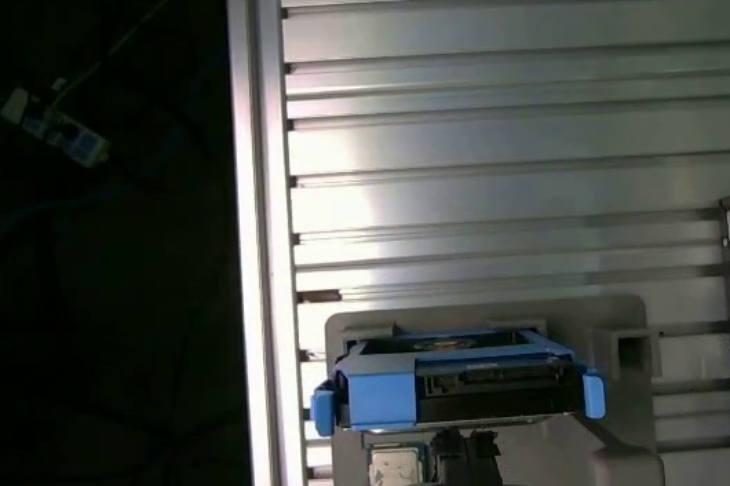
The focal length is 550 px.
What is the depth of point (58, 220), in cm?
116.9
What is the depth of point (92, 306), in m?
1.167
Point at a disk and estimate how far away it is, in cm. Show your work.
Location: (457, 380)
Edge pixels: (316, 388), (590, 369)
Apparent size = sqrt((590 - 316)^2 + (388 - 369)^2) = 275 px
Physical size ≈ 11.2 cm
Depth = focal length * physical size / apparent size = 550 * 11.2 / 275 = 22.4 cm
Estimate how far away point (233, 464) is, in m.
1.175
